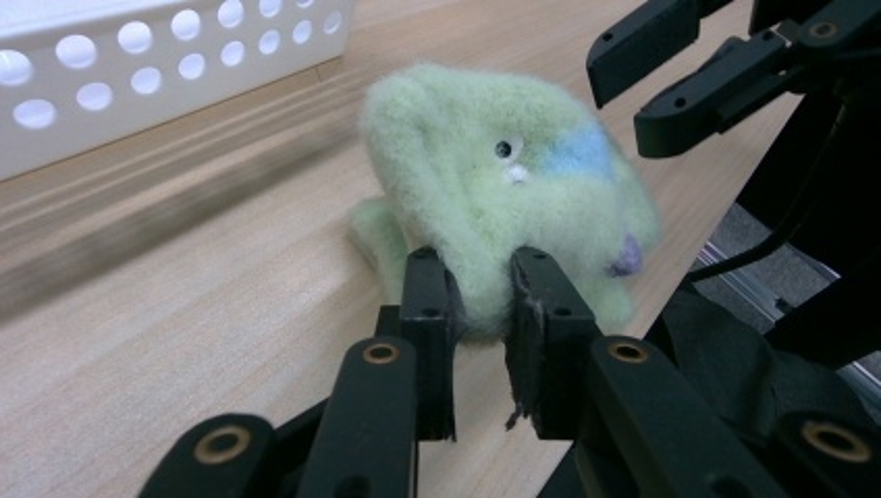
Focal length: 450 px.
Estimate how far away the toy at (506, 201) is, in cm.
10.2
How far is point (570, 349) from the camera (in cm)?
7.0
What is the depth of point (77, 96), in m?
0.125
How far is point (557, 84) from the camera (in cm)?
25.1
